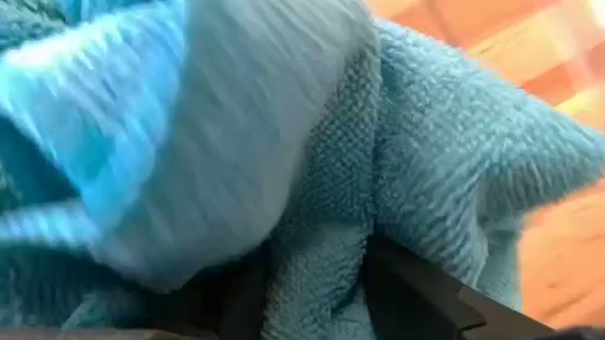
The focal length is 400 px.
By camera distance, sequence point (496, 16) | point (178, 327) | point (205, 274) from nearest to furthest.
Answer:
point (178, 327) < point (205, 274) < point (496, 16)

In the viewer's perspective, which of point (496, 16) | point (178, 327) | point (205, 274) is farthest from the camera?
point (496, 16)

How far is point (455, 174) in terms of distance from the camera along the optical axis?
82 millimetres

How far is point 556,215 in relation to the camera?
0.591 feet

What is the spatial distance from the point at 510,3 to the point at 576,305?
0.454 ft

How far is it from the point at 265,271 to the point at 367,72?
4.8cm

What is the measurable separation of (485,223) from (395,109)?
0.106 ft

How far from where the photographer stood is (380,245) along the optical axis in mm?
94

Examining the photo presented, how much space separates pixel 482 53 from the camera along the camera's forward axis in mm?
173

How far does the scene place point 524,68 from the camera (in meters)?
0.177

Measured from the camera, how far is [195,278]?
0.245ft

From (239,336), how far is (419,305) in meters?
0.033

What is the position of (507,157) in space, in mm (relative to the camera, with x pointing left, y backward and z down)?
(-41, -82, -2)

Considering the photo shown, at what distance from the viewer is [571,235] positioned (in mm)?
182

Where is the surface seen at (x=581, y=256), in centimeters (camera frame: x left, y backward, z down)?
(-12.7, -18.3, 4.0)

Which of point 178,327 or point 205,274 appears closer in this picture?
point 178,327

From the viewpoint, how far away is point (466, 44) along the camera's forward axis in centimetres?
17.1

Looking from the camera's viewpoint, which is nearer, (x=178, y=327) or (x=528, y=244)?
(x=178, y=327)

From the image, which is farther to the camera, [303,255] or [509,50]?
[509,50]

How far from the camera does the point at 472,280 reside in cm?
8.8

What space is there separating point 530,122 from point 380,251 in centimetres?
4.2

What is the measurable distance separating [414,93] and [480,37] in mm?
107

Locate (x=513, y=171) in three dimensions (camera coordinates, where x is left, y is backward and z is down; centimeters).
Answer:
(-4.3, -8.2, 0.0)
